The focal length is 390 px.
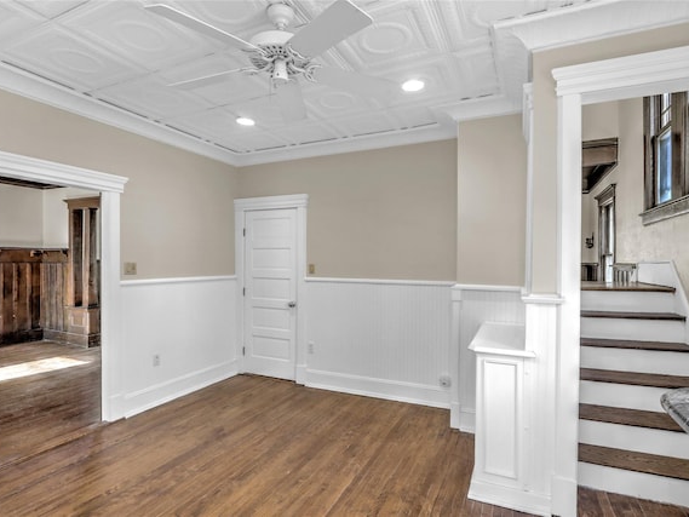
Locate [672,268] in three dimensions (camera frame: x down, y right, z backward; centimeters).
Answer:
(8, 279, -325)

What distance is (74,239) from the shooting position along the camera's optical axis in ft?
20.8

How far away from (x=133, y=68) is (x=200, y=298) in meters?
2.46

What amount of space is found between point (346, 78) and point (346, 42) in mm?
373

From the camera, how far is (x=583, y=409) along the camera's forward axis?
2.54 metres

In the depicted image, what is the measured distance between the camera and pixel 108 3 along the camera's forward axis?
1.97 meters

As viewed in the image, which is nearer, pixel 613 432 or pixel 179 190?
pixel 613 432

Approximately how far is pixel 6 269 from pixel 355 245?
5.83 m

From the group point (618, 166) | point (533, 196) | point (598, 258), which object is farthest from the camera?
point (598, 258)

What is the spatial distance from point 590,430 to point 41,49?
165 inches

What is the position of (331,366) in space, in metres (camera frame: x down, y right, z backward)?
(1.20, -0.15, -4.33)

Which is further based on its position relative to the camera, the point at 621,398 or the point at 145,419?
the point at 145,419

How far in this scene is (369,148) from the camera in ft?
13.6

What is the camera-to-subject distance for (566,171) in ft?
7.00

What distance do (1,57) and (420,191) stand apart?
3.35m

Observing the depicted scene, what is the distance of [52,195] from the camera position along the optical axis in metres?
6.69

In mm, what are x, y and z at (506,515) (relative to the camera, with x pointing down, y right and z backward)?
(1445, 915, -2167)

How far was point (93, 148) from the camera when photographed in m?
3.33

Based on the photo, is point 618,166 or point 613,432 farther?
point 618,166

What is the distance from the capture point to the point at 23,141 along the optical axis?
285 cm

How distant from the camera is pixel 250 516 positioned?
85.8 inches

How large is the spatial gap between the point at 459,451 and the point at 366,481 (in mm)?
827

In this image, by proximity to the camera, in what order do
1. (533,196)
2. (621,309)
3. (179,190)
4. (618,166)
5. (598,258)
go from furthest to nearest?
(598,258)
(618,166)
(179,190)
(621,309)
(533,196)
